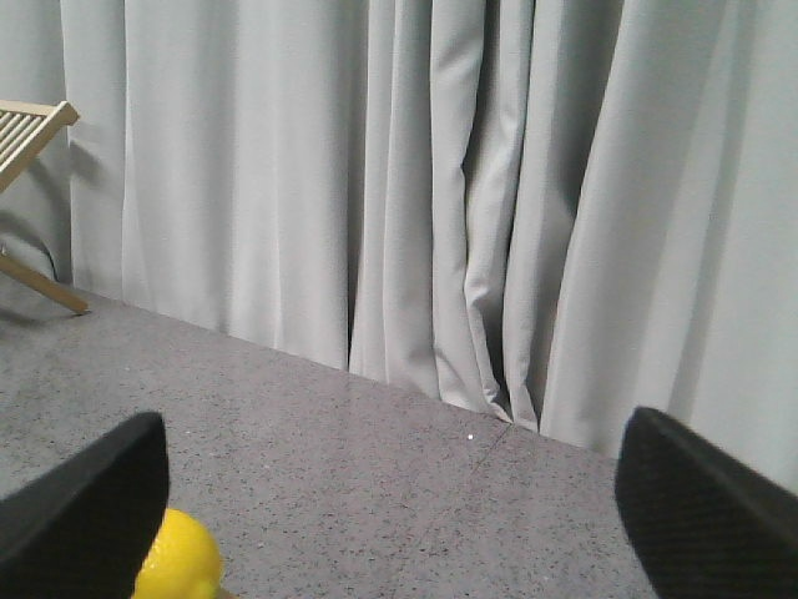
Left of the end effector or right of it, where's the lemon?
Left.
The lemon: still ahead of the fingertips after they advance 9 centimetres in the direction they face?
Yes.
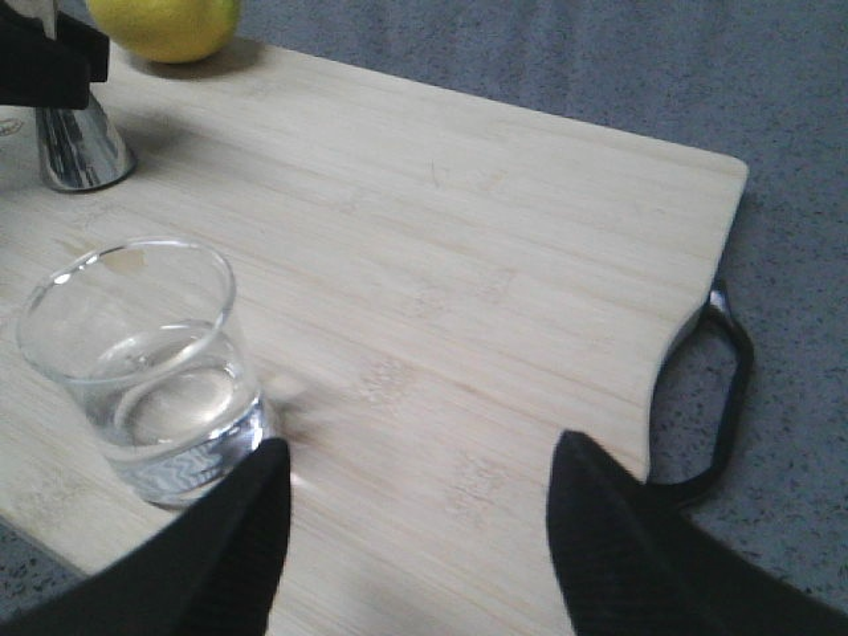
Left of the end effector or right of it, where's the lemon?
Left.
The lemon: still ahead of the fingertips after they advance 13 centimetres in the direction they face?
Yes.
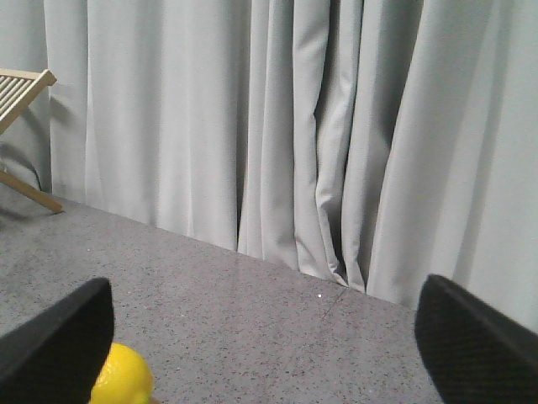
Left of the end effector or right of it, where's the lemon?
Left.
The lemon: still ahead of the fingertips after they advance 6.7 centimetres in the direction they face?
Yes.
